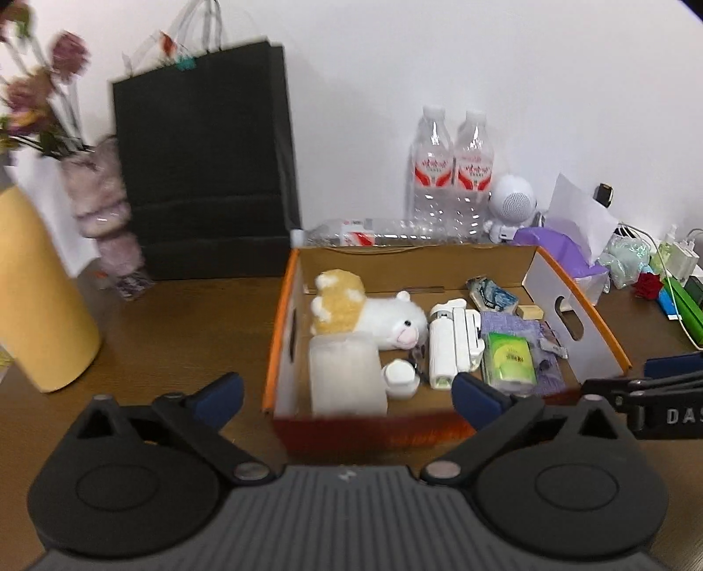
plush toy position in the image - x=374, y=314
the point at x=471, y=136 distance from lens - 41.1 centimetres.
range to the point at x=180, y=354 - 34.3 centimetres.
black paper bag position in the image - x=202, y=167
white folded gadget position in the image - x=453, y=347
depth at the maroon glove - Not in the image.
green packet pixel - x=510, y=363
